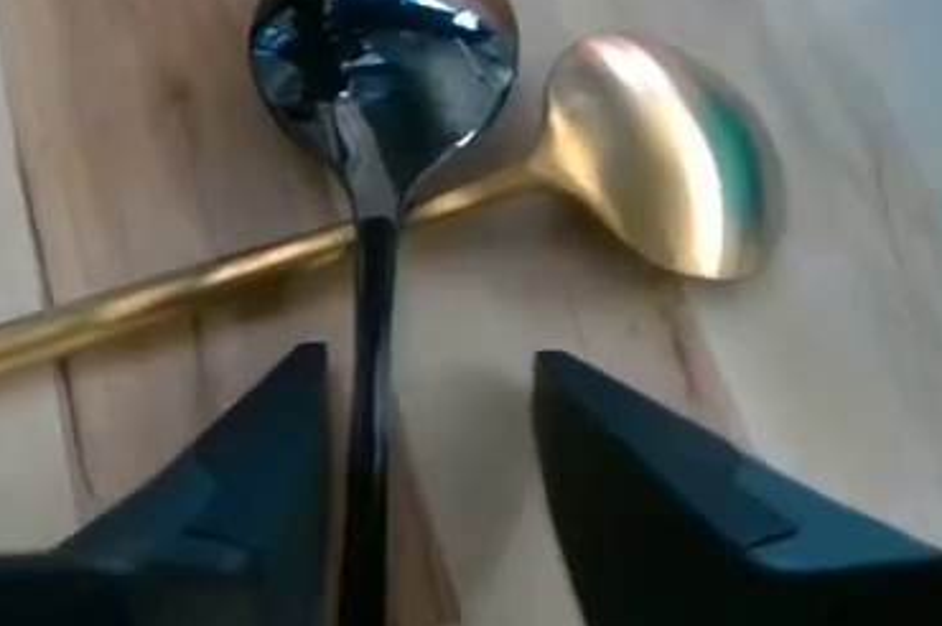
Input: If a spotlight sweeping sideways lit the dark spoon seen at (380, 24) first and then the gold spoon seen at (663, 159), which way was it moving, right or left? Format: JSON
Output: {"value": "right"}
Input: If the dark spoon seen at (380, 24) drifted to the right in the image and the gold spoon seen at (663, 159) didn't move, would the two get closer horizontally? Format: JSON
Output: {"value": "yes"}
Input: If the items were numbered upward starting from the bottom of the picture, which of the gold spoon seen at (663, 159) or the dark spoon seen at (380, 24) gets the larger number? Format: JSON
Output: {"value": "the dark spoon"}
